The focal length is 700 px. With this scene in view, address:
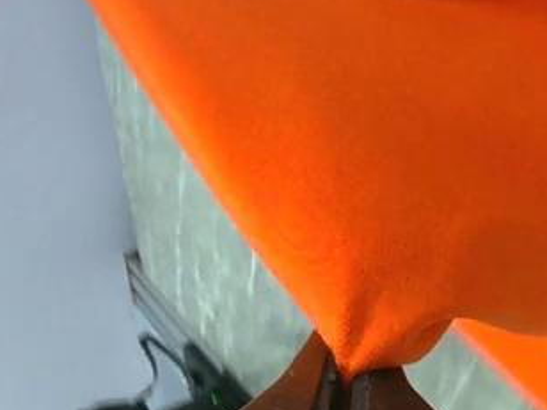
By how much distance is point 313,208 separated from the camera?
5.12 inches

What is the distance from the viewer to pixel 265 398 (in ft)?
0.314

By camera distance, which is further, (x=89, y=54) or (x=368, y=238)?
(x=89, y=54)

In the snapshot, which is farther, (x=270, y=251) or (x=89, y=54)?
(x=89, y=54)

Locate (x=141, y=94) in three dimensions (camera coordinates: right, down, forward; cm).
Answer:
(-11.8, -9.9, 66.8)

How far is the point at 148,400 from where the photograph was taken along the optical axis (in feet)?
3.231

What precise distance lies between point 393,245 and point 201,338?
0.619m

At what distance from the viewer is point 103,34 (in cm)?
73.7

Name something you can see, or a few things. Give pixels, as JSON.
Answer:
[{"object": "shirt", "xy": [471, 125]}]

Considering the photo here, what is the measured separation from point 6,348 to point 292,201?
820 mm

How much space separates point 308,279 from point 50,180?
746 mm

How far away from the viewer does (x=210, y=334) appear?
688 millimetres

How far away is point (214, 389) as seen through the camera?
2.237ft

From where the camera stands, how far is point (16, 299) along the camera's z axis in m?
0.854

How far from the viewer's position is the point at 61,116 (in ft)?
2.651

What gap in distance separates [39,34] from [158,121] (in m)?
0.215

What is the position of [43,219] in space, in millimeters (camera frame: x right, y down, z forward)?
(-257, 18, 837)
